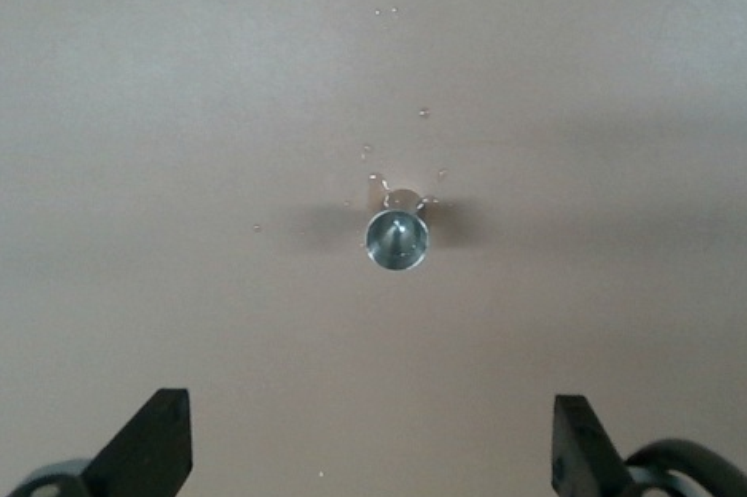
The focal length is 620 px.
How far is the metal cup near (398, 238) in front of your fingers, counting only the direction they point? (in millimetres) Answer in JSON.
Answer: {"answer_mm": 344}
